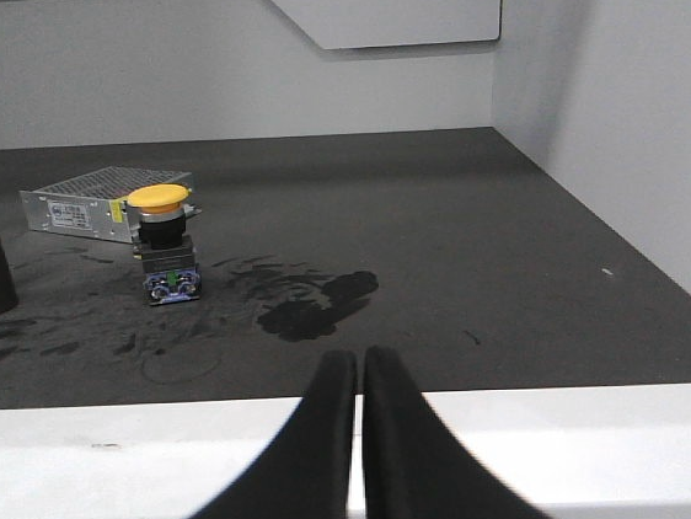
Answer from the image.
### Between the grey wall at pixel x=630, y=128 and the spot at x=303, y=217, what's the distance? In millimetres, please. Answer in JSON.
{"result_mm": 293}

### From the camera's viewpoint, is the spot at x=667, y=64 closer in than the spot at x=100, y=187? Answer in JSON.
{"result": true}

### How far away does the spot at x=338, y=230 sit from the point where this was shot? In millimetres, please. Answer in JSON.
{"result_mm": 545}

